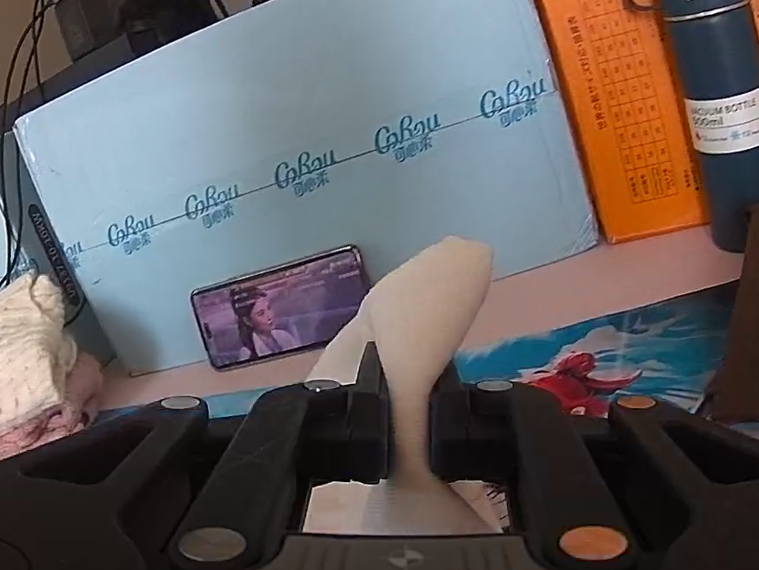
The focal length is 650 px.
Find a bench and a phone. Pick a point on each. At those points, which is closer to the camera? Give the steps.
Bench: pixel (598, 292), depth ≈ 46.1 cm
Phone: pixel (285, 305), depth ≈ 54.2 cm
Depths: 46.1 < 54.2
Closer: bench
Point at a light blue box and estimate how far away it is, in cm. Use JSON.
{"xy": [294, 110], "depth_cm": 51.2}
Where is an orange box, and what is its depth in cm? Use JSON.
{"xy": [615, 40], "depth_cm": 47.4}
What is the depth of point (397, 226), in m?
0.54
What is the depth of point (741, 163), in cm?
41.1
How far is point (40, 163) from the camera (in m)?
0.54
